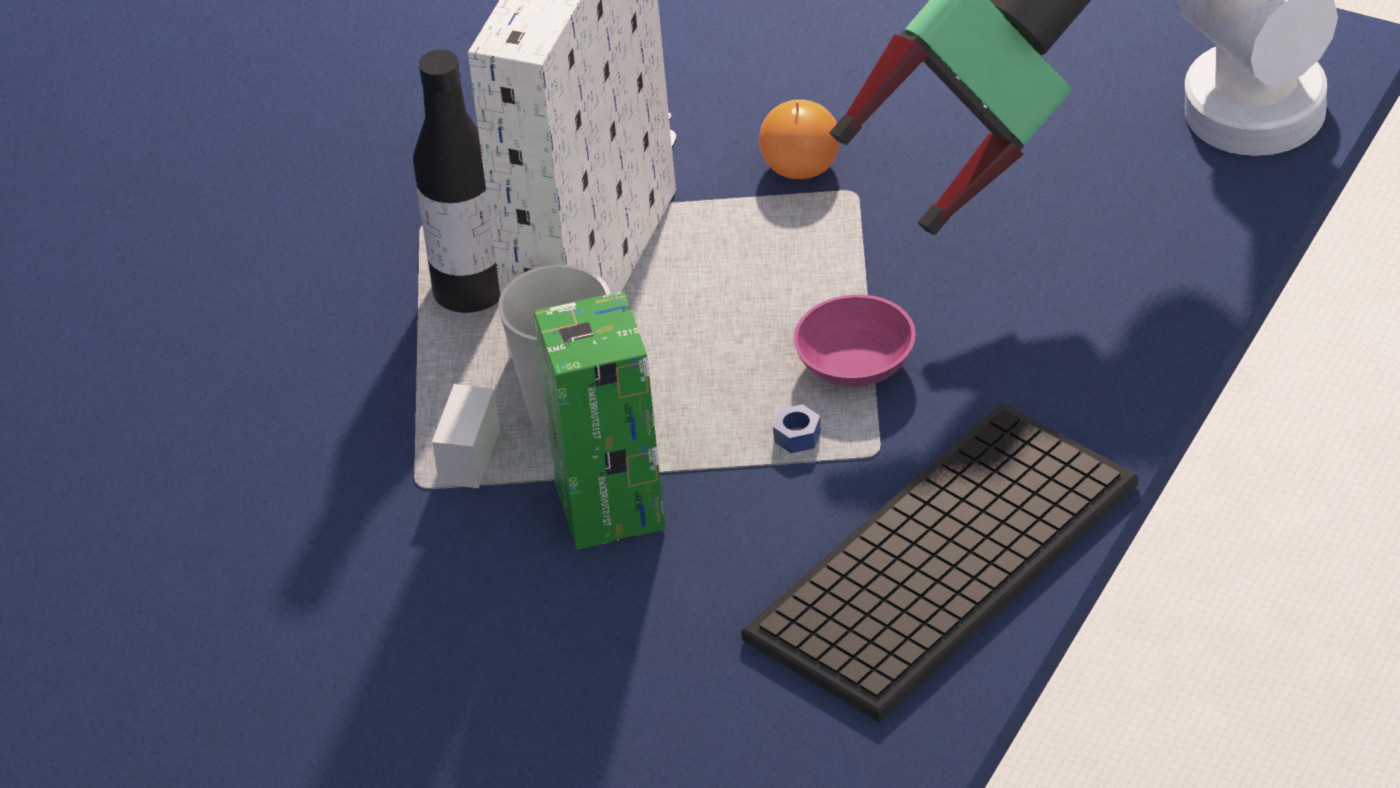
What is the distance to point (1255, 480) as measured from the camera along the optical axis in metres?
4.55

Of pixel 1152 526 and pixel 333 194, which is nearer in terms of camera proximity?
pixel 333 194

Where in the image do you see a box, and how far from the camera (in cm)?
(600, 419), 324.8 cm

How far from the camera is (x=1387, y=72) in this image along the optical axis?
366.7cm

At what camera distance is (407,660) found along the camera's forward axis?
3265 mm

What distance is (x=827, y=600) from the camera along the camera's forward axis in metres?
3.26

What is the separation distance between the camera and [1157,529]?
4505mm

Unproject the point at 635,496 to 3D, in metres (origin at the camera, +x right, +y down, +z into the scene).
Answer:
(-0.048, 0.076, 3.310)

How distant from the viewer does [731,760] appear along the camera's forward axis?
124.96 inches

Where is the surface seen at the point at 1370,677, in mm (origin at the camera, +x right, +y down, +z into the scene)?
(649, 274, 4342)

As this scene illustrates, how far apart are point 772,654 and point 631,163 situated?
0.46m

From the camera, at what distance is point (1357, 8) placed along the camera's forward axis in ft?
16.65

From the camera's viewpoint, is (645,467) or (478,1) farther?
(478,1)

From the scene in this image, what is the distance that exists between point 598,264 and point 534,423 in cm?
13.8

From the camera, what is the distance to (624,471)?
3.29m

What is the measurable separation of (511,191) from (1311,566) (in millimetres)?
1364

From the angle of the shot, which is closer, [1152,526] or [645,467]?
[645,467]

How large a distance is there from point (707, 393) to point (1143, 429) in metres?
0.34
